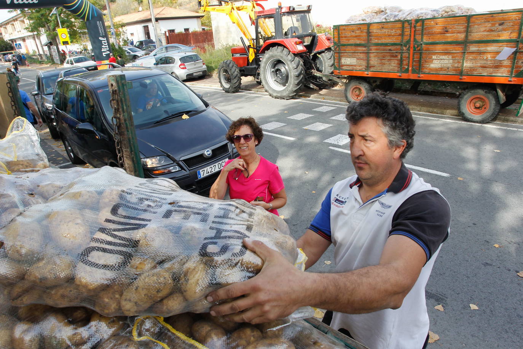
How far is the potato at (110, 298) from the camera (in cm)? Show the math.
Edges: (113, 284), (113, 316)
Physical size ≈ 11.6 cm
Size in pixels = 316 - 284 = 32 px
Focal length ≈ 330 px
Depth = focal length · physical size / size in pixels = 330 · 11.6 / 32 = 119.6 cm
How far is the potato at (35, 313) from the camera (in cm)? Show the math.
Edges: (17, 310), (52, 310)
Physical size ≈ 14.1 cm
Size in pixels = 52 - 17 = 35 px
Depth = focal length · physical size / size in pixels = 330 · 14.1 / 35 = 132.9 cm
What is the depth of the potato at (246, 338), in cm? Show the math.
Edges: (228, 347), (259, 330)
Physical size ≈ 13.1 cm
Size in pixels = √((259 - 228)² + (347 - 330)²) = 35 px
Depth = focal length · physical size / size in pixels = 330 · 13.1 / 35 = 123.5 cm
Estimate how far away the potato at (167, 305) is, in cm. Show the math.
Edges: (156, 315), (185, 298)
Physical size ≈ 12.1 cm
Size in pixels = √((185 - 156)² + (315 - 298)²) = 34 px
Depth = focal length · physical size / size in pixels = 330 · 12.1 / 34 = 117.4 cm
